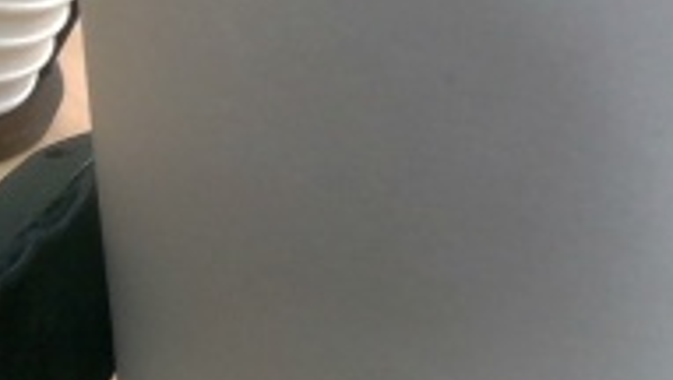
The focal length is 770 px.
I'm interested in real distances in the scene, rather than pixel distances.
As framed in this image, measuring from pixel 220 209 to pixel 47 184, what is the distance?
0.103ft

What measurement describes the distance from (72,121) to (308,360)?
0.855 ft

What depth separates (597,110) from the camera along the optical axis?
0.149 ft

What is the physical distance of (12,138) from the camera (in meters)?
0.256

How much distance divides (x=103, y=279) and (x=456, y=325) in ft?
0.143

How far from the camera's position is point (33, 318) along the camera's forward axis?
70 mm

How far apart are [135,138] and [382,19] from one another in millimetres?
24

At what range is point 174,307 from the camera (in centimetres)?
6.3

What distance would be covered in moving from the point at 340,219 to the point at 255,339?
0.013m

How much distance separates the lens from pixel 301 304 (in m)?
0.055

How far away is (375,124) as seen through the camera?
0.048 m

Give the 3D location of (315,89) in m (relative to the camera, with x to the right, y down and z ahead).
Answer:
(-0.001, -0.006, 0.049)

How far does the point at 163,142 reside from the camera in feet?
0.189

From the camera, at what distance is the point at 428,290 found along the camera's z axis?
2.03 inches

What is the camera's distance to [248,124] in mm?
52

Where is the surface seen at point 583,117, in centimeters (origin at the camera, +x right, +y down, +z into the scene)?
(1.5, -0.4, 4.5)

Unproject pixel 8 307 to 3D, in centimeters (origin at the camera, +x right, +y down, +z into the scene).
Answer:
(-2.7, 1.0, 6.7)
